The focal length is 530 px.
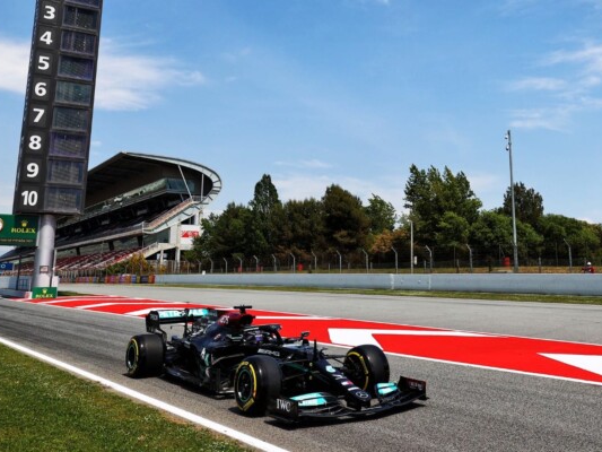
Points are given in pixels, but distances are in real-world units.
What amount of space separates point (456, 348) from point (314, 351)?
13.9 feet

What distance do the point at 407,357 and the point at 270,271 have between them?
40982mm

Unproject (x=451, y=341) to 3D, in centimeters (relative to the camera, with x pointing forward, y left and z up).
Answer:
(945, -274, -211)

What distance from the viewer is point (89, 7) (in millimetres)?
29853

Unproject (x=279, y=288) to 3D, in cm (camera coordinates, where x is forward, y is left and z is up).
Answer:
(3556, 134, -417)

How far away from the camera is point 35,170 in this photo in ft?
92.0

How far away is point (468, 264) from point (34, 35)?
1039 inches

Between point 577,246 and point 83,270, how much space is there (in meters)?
65.1

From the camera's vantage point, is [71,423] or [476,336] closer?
[71,423]

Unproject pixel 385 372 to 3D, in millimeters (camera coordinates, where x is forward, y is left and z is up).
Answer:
(5351, -869, -1489)

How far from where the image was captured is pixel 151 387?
6.45 metres

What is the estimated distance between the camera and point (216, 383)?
576 cm

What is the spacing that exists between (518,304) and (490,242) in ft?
118

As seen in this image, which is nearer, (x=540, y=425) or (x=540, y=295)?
(x=540, y=425)

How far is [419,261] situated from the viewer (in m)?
33.2

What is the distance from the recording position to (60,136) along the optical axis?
93.2 feet

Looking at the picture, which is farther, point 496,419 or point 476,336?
point 476,336

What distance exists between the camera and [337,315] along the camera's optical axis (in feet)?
50.3

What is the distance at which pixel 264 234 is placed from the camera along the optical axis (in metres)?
79.5

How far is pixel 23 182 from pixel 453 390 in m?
27.3

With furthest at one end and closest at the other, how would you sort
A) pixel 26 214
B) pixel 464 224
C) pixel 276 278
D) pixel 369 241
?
pixel 369 241 > pixel 464 224 > pixel 276 278 > pixel 26 214

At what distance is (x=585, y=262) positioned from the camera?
27903mm

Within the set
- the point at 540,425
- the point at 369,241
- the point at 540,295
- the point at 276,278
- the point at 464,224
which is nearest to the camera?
the point at 540,425
